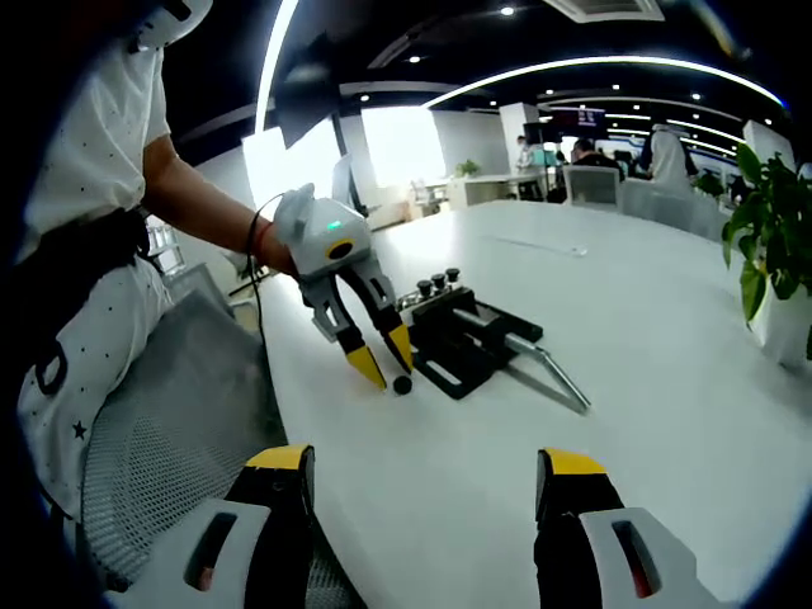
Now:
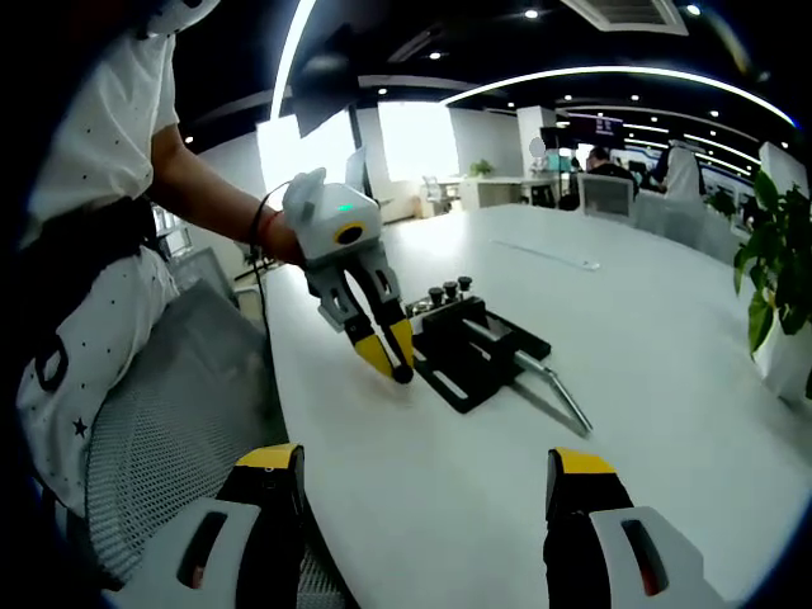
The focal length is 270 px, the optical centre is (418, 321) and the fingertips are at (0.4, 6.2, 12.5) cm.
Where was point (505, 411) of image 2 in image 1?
[500, 395]
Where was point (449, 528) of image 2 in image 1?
[449, 518]
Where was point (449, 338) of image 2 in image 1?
[440, 327]
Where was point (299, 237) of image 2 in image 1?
[292, 252]
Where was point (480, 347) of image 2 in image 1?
[471, 334]
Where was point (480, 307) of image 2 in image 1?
[469, 297]
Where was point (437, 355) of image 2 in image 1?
[428, 346]
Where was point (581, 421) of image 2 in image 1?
[579, 399]
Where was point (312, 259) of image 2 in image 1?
[305, 274]
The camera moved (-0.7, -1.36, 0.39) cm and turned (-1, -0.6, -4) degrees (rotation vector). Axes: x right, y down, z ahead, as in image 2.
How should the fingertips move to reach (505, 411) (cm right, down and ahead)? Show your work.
Same point in image 1: (500, 395)
Lens distortion: too large to triangulate
Depth ≈ 23.2 cm
Right of the camera ≈ 8.1 cm
Down from the camera ≈ 8.4 cm
Offset = (right, down, depth) - fingertips = (8.1, 8.4, 23.2) - (0.4, 6.2, 12.5) = (7.7, 2.2, 10.7) cm
Is that point where the fingertips would close? no
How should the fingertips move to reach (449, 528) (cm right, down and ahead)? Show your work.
Same point in image 1: (449, 518)
Lens distortion: too large to triangulate
Depth ≈ 14.9 cm
Right of the camera ≈ 2.2 cm
Down from the camera ≈ 14.6 cm
Offset = (right, down, depth) - fingertips = (2.2, 14.6, 14.9) - (0.4, 6.2, 12.5) = (1.8, 8.4, 2.4) cm
Is that point where the fingertips would close? no
